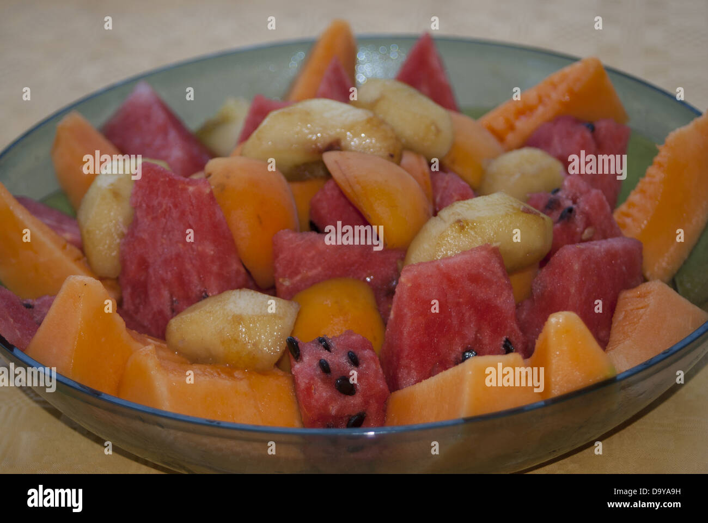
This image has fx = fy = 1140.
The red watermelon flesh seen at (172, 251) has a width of 2.0 inches.
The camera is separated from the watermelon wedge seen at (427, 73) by 24.2 inches.
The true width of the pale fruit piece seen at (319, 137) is 1.3 inches.
